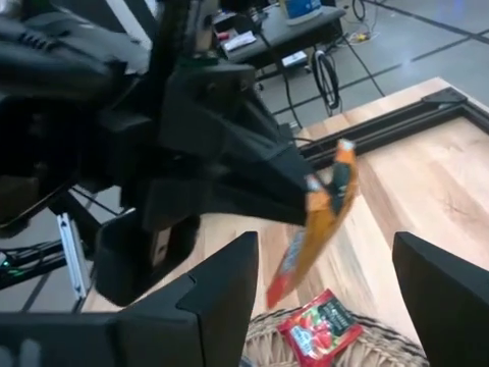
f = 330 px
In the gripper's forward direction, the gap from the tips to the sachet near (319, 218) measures 0.014 metres.
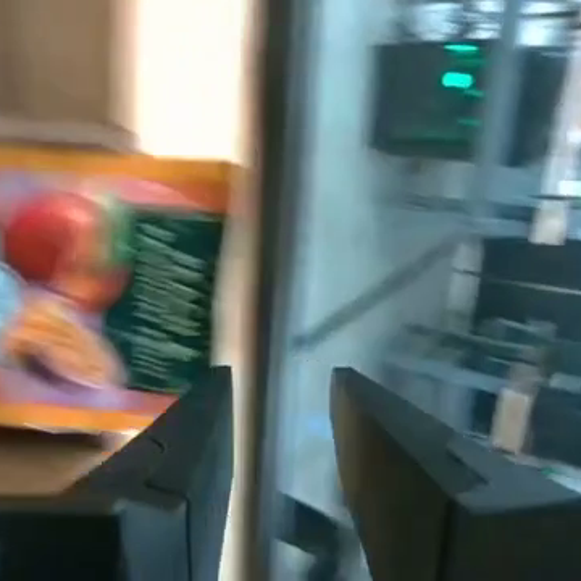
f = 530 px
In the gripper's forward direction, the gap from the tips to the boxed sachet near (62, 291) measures 0.021 metres.
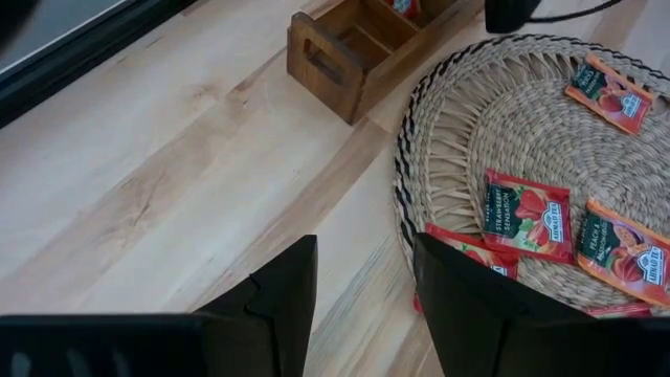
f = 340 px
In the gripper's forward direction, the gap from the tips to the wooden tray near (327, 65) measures 0.177 metres.
